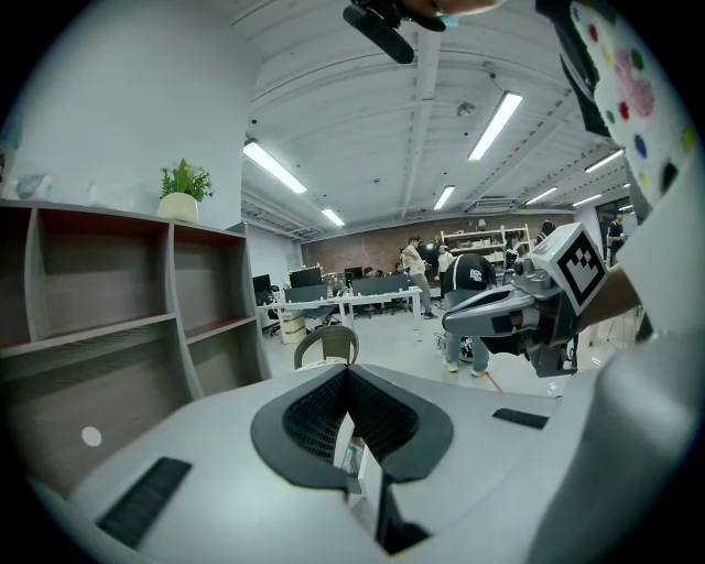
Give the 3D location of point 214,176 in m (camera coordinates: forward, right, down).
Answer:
(0.460, -0.526, -0.407)

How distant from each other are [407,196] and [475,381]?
371.2 centimetres

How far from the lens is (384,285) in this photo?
2.35m

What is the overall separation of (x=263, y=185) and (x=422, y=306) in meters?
4.01

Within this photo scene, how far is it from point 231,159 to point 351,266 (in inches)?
181.21

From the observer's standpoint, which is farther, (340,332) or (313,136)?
(313,136)

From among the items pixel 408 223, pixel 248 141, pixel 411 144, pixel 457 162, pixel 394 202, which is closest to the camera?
pixel 248 141

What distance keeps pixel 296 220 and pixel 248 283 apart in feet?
13.24

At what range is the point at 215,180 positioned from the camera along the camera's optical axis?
46.8cm

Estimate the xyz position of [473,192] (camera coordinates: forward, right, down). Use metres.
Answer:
(3.523, 3.265, -2.431)

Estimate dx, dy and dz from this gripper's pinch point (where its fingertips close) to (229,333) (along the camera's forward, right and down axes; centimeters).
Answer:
(40.5, -45.6, 13.4)

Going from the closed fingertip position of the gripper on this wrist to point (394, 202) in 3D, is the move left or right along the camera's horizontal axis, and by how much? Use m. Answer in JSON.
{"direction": "right", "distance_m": 1.125}

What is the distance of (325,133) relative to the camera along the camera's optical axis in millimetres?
1642

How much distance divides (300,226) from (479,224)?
5.31 m

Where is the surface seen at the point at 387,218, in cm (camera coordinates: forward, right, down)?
(484.9, 110.3, -197.5)

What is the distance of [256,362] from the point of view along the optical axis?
533 mm

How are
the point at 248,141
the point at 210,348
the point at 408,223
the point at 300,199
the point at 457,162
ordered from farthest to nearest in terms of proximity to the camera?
1. the point at 408,223
2. the point at 300,199
3. the point at 457,162
4. the point at 248,141
5. the point at 210,348

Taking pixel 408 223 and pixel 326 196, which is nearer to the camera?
pixel 326 196

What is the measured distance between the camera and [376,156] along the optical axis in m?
2.23

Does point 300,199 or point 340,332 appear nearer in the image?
point 340,332

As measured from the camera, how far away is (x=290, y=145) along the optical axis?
1.73 meters

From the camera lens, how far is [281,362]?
2.19 meters

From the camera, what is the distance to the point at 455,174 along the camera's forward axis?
109.04 inches

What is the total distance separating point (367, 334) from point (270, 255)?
3.39 m

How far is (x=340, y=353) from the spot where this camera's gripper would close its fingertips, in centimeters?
132.8

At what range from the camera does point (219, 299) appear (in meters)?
0.50

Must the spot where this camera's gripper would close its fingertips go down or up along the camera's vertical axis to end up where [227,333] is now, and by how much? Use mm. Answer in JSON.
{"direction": "down", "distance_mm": 132}
